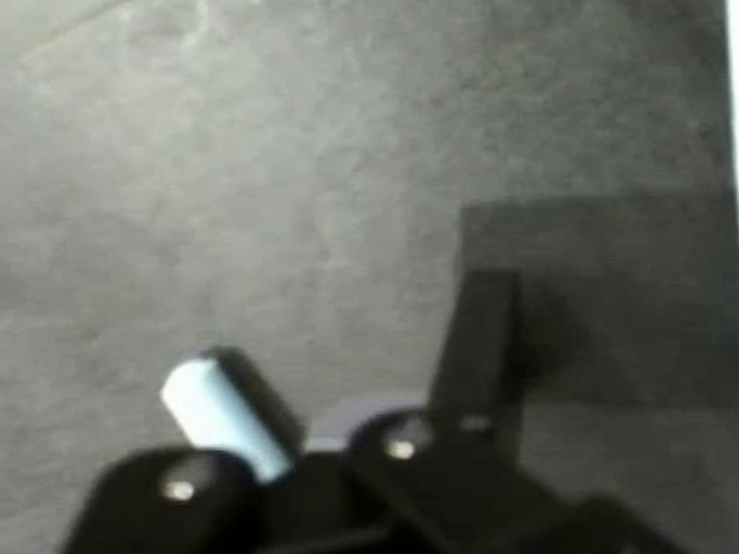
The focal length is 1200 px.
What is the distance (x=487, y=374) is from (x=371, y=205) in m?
0.046

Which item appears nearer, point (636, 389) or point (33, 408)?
point (636, 389)

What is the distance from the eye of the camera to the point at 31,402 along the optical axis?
0.190m

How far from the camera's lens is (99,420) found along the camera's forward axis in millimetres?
189

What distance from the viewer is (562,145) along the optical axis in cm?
15.8

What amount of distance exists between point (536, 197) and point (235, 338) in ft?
0.158

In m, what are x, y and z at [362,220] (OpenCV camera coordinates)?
(-0.001, -0.008, 0.169)

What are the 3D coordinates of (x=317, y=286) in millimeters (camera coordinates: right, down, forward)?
(-7, 1, 174)

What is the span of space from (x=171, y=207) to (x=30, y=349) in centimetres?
3.1

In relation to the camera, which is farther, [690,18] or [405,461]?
[690,18]

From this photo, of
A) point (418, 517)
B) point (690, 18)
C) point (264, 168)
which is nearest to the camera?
point (418, 517)

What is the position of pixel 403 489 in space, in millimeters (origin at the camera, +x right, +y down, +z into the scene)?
(3, 19, 109)

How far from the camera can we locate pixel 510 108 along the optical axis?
159 mm

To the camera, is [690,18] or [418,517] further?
[690,18]

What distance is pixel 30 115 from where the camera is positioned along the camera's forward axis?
0.577 ft

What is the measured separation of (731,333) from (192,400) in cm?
7.6

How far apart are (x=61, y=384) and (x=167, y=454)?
3.13 inches

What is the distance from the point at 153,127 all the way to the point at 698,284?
0.253 ft

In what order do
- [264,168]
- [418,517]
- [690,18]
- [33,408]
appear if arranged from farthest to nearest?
1. [33,408]
2. [264,168]
3. [690,18]
4. [418,517]

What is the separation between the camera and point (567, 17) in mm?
153

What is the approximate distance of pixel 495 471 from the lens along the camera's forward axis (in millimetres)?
110

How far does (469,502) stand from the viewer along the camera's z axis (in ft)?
0.348

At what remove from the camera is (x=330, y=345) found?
176mm
